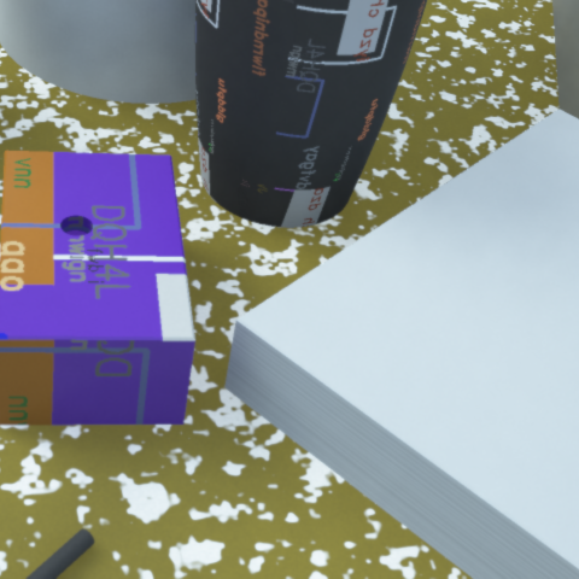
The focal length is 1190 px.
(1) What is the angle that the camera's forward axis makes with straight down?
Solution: 49 deg
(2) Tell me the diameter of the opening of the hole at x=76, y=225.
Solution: 0.007 m
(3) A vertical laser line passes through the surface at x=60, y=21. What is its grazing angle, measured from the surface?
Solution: 4 deg
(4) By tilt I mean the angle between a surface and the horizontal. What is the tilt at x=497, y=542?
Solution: 90 deg
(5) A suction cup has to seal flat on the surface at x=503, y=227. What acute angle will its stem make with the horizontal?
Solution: 90 deg
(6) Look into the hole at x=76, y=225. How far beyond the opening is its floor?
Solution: 0.004 m
